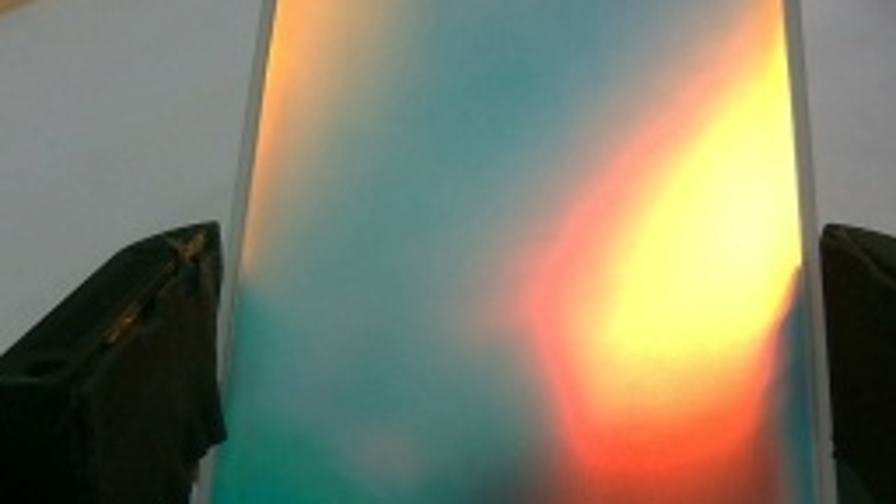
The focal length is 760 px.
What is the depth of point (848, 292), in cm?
8.0
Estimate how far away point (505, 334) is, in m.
0.083
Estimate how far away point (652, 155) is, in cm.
8.6
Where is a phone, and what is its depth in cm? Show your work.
Location: (519, 484)
Edge pixels: (243, 243), (810, 243)
Size in the image = 810 − 243 = 567 px
Actual size ≈ 6.4 cm
Distance from the camera = focal length × actual size / size in the image = 760 × 6.4 / 567 = 8.6 cm
